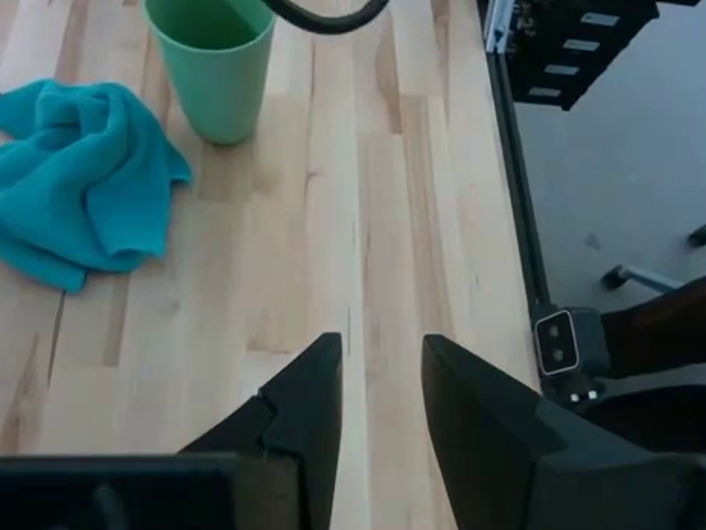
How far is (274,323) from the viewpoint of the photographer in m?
0.37

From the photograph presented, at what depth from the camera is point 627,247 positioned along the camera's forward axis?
1508mm

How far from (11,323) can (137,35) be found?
0.916 ft

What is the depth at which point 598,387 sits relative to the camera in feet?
1.17

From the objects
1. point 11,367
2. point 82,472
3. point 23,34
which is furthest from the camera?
point 23,34

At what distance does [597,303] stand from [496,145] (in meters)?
1.12

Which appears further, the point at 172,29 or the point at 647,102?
the point at 647,102

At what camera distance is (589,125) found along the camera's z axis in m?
1.66

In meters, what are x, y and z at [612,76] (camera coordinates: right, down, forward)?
(0.918, -0.666, 1.765)

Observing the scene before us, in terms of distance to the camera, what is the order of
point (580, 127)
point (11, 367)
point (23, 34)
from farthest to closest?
1. point (580, 127)
2. point (23, 34)
3. point (11, 367)

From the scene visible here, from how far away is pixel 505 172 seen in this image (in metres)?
0.47

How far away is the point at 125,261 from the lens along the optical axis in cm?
35.8

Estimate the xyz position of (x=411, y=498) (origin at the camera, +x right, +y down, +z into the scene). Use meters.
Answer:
(0.041, 0.165, 0.346)

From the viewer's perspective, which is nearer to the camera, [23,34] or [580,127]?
[23,34]

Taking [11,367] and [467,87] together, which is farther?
[467,87]

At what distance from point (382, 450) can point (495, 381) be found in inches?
11.72

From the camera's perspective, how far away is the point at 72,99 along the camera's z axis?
34.9 cm

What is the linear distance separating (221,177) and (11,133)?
16.9cm

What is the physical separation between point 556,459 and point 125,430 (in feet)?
1.10

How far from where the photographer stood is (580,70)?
0.68 metres

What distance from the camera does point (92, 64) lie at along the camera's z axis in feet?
1.41

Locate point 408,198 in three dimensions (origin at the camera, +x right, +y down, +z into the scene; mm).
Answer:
(48, -58, 435)

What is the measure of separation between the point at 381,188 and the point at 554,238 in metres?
1.19
